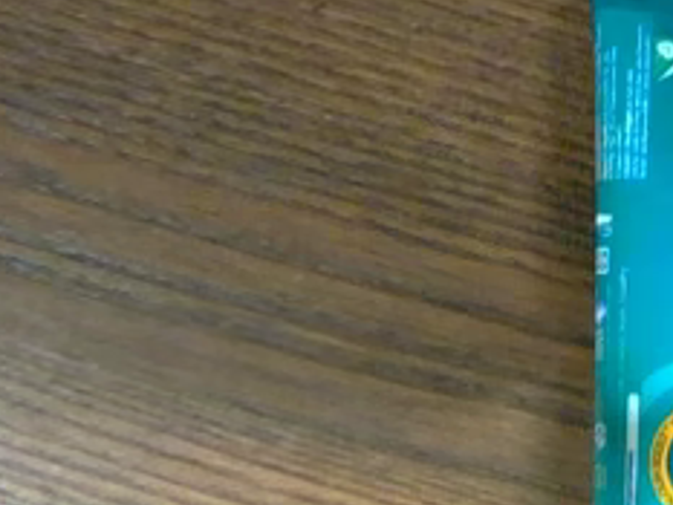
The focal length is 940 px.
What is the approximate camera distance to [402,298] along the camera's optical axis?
0.131m

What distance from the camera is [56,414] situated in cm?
14.1

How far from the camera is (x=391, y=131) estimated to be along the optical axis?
0.132 meters

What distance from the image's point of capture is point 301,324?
0.439ft

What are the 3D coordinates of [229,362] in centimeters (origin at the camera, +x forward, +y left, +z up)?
(13.6, 1.4, -1.5)

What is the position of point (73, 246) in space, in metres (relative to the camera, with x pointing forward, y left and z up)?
(0.141, 0.035, 0.001)

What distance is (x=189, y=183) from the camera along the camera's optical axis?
13.8 centimetres

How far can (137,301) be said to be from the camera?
0.139 meters

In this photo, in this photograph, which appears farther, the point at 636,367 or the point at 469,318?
the point at 469,318

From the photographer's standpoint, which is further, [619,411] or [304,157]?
[304,157]

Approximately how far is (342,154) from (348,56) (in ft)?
0.045

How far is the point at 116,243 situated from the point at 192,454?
1.21 inches

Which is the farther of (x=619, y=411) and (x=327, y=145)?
(x=327, y=145)

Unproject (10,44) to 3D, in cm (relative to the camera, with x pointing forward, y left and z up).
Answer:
(14.4, 4.4, 2.9)

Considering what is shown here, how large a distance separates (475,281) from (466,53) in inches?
1.25

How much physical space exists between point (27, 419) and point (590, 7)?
0.095 meters

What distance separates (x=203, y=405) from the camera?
0.447ft

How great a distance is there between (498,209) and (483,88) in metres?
0.017

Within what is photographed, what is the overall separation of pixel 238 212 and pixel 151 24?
0.029 meters

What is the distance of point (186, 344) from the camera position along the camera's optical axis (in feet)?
0.450

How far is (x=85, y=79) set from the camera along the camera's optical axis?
0.465 feet
